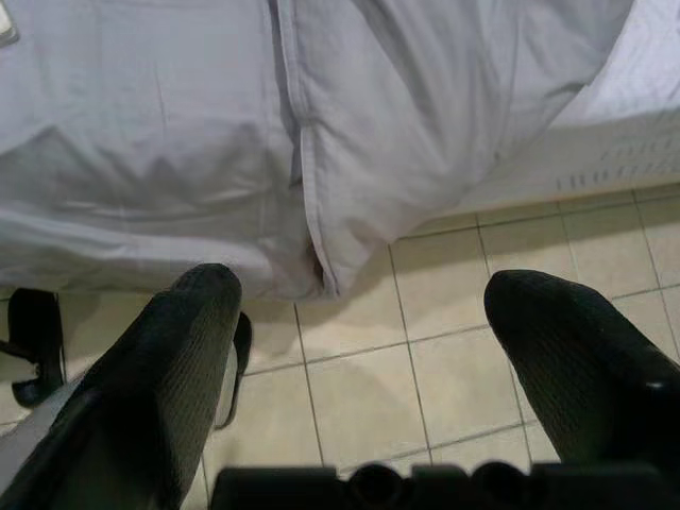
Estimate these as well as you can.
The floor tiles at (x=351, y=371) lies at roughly 0.708 m from the camera.
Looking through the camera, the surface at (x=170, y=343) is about 0.066 m away.
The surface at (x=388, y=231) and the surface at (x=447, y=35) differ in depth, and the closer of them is the surface at (x=447, y=35).
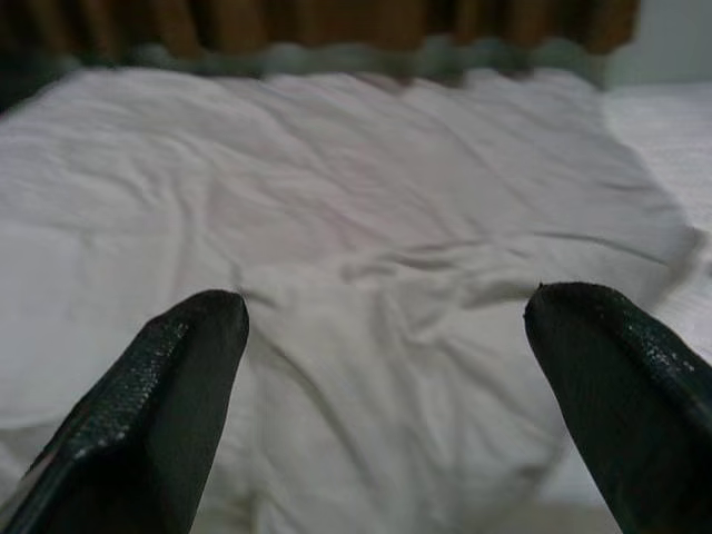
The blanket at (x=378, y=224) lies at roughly 0.553 m from the camera.
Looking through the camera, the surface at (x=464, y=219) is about 0.545 m away.
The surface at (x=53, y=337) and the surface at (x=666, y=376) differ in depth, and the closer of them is the surface at (x=666, y=376).
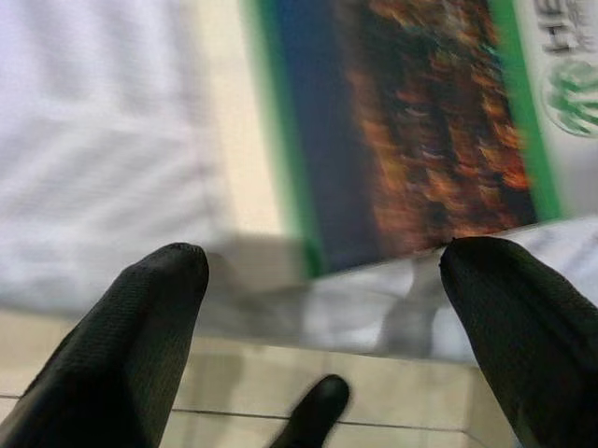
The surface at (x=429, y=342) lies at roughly 0.122 m from the camera.
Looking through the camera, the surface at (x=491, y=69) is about 0.105 m away.
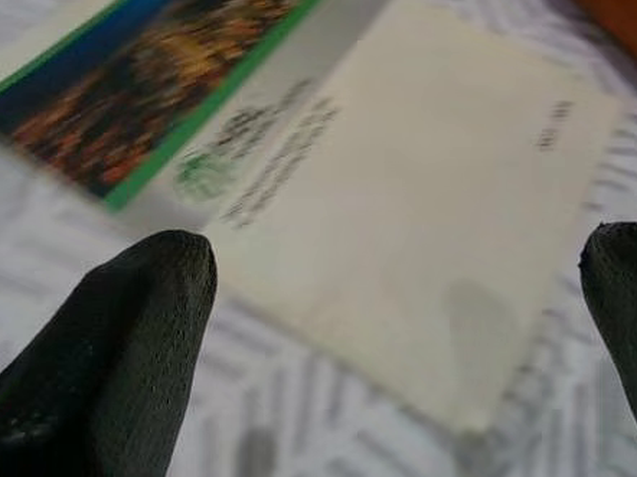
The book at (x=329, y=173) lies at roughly 0.242 m from the camera.
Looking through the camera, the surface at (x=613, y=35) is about 0.290 m away.
